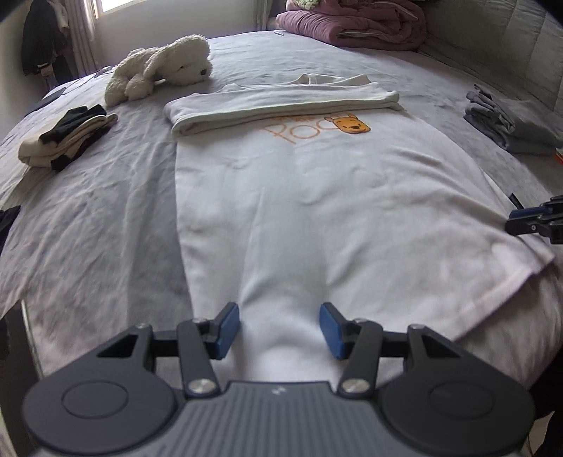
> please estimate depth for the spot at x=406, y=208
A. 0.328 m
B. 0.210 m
B.
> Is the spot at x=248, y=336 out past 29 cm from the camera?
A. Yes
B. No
B.
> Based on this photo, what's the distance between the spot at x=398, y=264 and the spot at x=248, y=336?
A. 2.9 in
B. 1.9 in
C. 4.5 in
C.
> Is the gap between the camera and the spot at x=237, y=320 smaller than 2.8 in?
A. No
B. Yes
A.
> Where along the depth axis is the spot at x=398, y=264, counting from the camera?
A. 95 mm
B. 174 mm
B.
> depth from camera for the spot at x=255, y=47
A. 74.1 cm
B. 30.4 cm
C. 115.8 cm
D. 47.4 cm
A.
